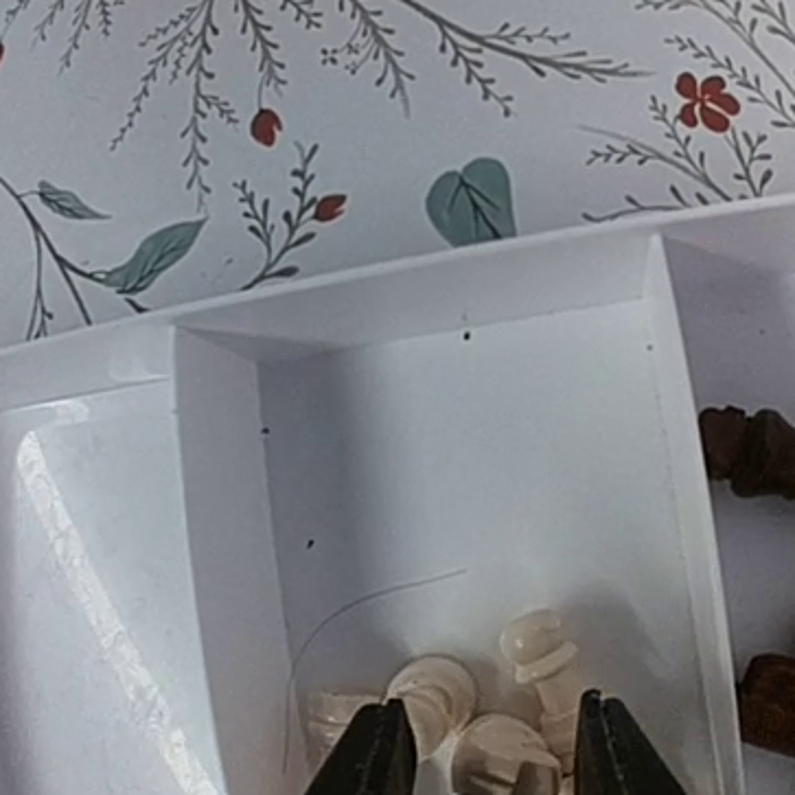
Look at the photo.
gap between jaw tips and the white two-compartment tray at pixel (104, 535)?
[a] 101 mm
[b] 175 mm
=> [a]
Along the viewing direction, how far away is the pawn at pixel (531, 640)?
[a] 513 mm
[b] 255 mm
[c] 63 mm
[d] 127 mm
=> [d]
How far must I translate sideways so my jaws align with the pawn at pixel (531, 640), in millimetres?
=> right 8 mm
